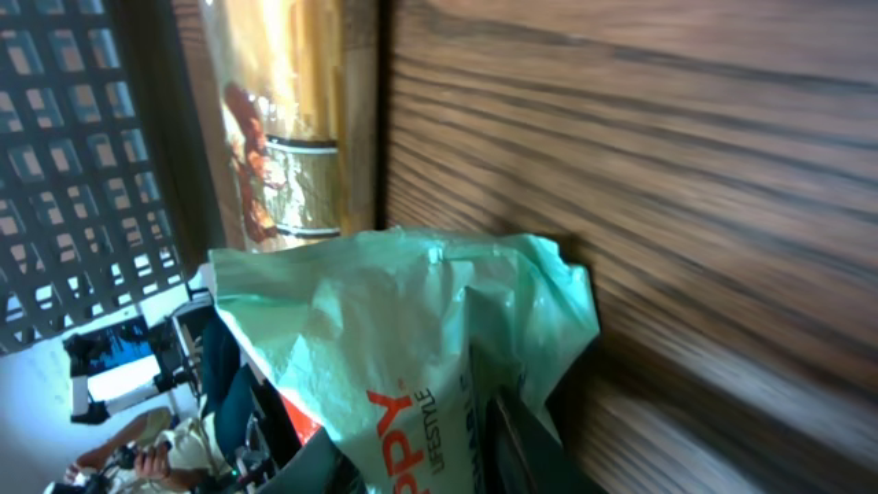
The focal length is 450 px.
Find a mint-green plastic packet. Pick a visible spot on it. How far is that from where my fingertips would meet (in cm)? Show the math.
Where the fingertips would meet: pixel (434, 408), depth ≈ 9.5 cm
Mint-green plastic packet: pixel (391, 321), depth ≈ 7.8 cm
Ahead = object depth - fingertip depth = 7.8 - 9.5 = -1.7 cm
Right of the fingertips ≈ -0.7 cm
Down from the fingertips ≈ -2.1 cm
Straight-line distance = √(ahead² + right² + down²) = √((-1.7)² + (-0.7)² + (-2.1)²) = 2.8 cm
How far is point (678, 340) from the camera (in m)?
0.08
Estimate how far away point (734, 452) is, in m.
0.07
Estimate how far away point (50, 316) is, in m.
0.35
